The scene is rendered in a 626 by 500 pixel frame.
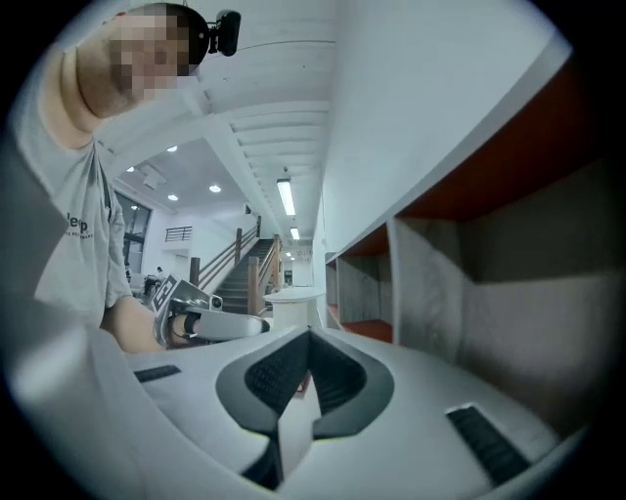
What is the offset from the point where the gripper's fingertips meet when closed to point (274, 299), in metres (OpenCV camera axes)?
(-0.305, 0.362, 1.132)

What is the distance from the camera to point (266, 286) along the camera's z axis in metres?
4.410

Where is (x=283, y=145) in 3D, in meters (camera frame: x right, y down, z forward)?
(-0.415, -1.639, 1.974)

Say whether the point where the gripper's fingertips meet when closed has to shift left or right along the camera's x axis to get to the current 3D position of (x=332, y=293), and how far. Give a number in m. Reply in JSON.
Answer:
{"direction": "right", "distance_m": 0.129}

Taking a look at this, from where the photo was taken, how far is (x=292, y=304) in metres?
1.297

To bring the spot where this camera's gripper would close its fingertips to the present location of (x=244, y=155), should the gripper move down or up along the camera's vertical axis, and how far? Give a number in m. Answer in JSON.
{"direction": "up", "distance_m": 1.639}

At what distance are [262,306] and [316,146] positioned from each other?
3.601 metres

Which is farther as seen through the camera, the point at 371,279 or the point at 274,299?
the point at 274,299

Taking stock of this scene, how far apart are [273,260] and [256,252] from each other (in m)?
1.657

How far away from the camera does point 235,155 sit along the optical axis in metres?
1.832

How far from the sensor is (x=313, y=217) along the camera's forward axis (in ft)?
15.144

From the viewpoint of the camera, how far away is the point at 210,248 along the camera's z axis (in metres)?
3.824

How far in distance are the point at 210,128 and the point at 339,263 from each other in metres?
2.117

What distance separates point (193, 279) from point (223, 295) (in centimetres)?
96.4

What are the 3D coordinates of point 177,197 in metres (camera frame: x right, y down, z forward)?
(-7.664, -3.148, 6.564)

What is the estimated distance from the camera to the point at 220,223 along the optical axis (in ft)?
14.420

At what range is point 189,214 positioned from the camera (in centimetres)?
748.1

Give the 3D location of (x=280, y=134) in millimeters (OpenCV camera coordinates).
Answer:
(-427, -1689, 1765)

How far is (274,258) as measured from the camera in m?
4.964

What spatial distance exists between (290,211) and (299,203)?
1.974 ft

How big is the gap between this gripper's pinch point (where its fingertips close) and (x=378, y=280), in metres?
0.453

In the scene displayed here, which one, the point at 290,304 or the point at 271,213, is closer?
the point at 290,304

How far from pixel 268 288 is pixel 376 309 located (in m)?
4.446

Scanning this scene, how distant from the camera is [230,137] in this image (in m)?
1.583

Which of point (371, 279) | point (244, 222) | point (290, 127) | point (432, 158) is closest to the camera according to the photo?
point (432, 158)

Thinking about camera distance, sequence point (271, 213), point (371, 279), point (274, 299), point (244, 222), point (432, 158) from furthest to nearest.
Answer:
point (244, 222) → point (271, 213) → point (274, 299) → point (371, 279) → point (432, 158)
